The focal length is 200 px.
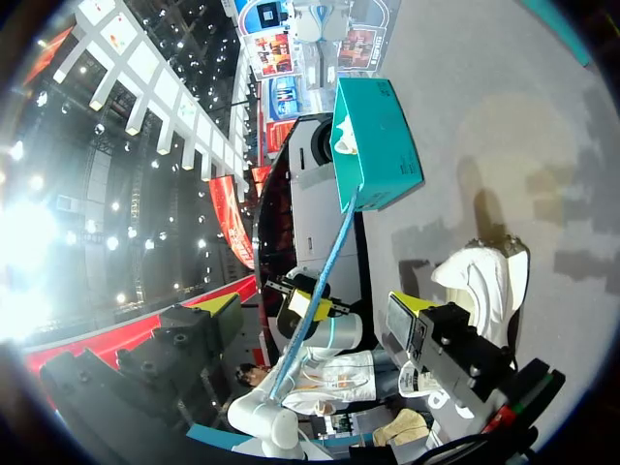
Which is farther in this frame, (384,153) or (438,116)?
(384,153)

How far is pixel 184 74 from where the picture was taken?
4.546 metres

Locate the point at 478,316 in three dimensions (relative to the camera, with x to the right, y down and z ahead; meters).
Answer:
(0.172, 0.098, 0.148)

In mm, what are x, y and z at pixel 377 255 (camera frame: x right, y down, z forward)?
(264, 133, 832)

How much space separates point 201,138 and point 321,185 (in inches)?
222.09

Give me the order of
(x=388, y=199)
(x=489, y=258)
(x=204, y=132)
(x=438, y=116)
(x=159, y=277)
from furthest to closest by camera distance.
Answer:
(x=204, y=132) > (x=159, y=277) > (x=388, y=199) > (x=438, y=116) > (x=489, y=258)

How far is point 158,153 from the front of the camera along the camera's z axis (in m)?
4.475

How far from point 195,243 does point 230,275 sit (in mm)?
1718

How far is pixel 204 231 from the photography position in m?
6.197

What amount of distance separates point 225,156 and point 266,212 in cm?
537.3

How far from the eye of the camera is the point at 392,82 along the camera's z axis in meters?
0.411

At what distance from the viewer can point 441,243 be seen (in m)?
0.357

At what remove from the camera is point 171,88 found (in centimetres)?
420.2

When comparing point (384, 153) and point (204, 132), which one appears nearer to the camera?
point (384, 153)

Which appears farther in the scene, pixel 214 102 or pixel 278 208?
pixel 214 102

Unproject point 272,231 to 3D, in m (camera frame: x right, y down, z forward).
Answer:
(-0.576, 0.103, 2.801)

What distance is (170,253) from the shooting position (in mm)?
4838

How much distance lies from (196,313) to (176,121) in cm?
711.7

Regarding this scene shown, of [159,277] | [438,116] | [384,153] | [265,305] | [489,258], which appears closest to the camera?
[489,258]

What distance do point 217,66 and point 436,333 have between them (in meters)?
9.584

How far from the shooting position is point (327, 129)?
2.904 m

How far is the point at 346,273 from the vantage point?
2.662m

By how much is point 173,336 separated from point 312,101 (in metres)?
7.106
